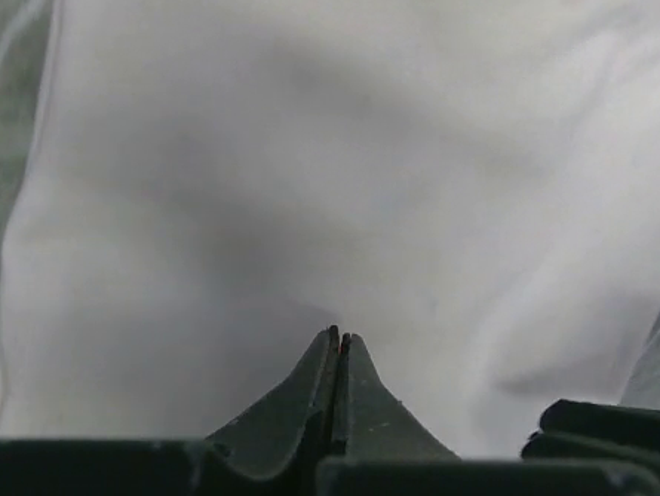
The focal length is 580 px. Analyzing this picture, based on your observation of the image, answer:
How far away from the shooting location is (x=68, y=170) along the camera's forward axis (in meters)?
0.14

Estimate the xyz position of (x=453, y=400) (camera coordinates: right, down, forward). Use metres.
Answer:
(0.046, 0.057, 0.211)

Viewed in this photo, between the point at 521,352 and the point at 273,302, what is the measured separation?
105 mm

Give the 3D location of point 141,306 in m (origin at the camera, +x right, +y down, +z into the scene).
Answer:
(-0.048, 0.015, 0.152)

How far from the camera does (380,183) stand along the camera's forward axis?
168 mm

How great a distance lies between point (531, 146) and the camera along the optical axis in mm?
186

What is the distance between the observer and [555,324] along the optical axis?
0.22 metres

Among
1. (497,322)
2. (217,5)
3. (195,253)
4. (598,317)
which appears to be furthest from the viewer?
(598,317)

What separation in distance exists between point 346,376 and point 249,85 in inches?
2.97

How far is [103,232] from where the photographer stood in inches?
5.67

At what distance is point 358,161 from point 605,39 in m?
0.09

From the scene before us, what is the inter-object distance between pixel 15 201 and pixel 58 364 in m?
0.04

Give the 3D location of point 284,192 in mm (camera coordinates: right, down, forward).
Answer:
(-12, -15, 157)

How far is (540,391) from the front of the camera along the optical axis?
9.05 inches

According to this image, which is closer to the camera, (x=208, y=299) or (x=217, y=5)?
(x=217, y=5)

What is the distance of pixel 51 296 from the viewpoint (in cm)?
14.3

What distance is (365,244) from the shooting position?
0.17m

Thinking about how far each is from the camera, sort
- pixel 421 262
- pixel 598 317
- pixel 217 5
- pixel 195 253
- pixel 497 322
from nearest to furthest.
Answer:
pixel 217 5
pixel 195 253
pixel 421 262
pixel 497 322
pixel 598 317

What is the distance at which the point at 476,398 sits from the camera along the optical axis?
0.22 meters

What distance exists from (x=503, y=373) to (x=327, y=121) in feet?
0.40

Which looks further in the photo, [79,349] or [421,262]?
[421,262]

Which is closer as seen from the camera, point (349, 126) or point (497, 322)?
point (349, 126)
